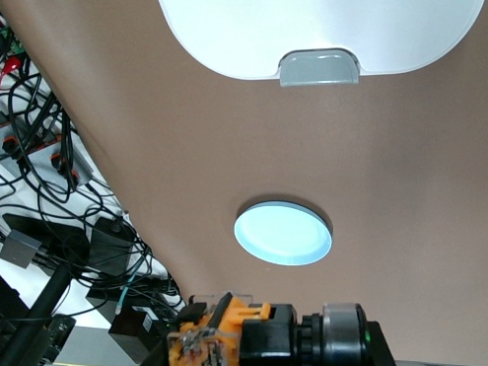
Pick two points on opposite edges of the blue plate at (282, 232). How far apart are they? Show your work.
Physical span ≈ 18.6 cm
Opposite edges: (234, 226), (331, 240)
Span in the image = √((331 - 234)² + (240 - 226)²) = 98 px
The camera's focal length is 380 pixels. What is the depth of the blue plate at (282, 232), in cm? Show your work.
Distance = focal length · physical span / span in the image = 380 · 18.6 / 98 = 72.1 cm
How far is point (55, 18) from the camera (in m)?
0.47
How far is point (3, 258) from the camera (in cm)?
88.0
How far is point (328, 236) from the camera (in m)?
0.71
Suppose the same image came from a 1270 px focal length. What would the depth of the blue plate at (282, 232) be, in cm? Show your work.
Distance = focal length · physical span / span in the image = 1270 · 18.6 / 98 = 241.0 cm
